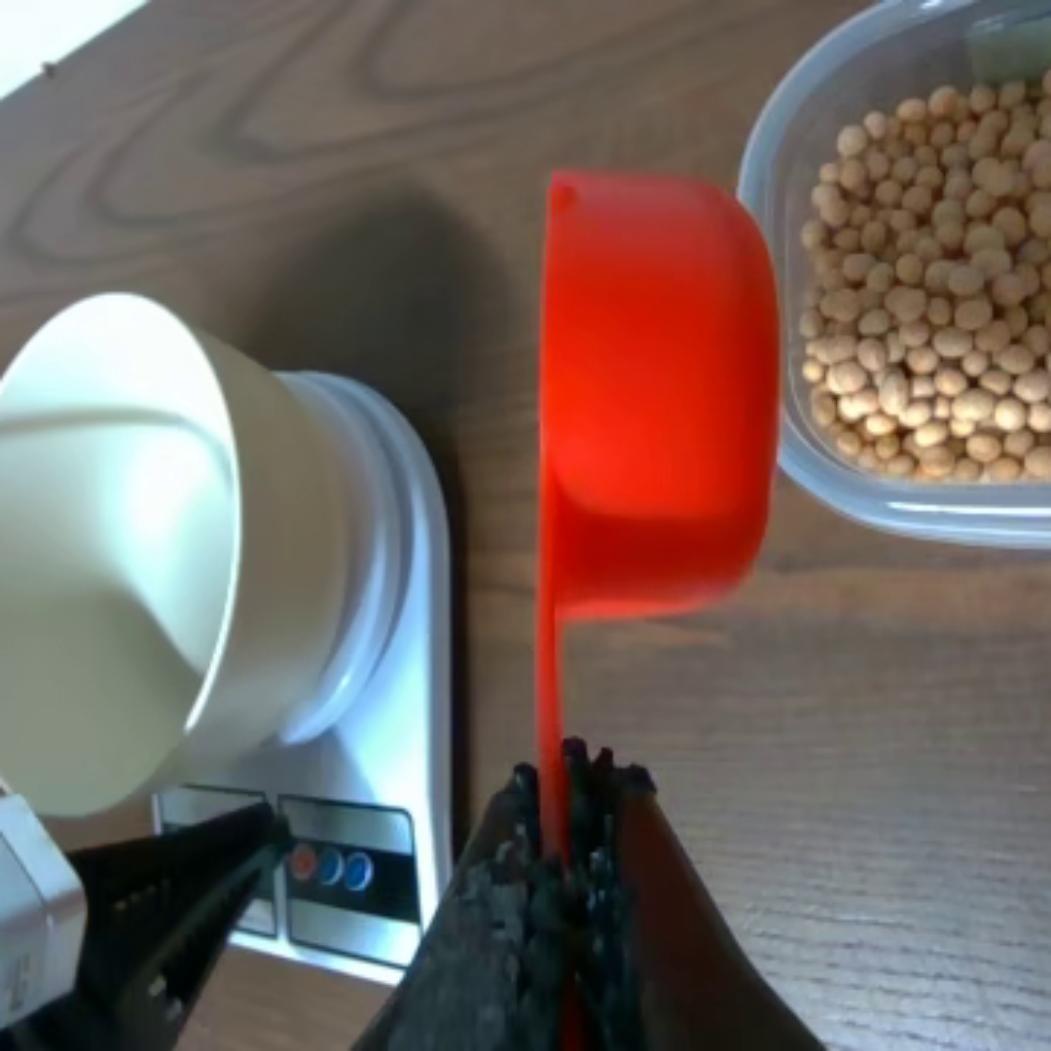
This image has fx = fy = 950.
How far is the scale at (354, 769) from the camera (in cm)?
35.9
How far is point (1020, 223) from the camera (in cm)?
19.8
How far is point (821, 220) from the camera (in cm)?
22.1
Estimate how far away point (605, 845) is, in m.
0.077
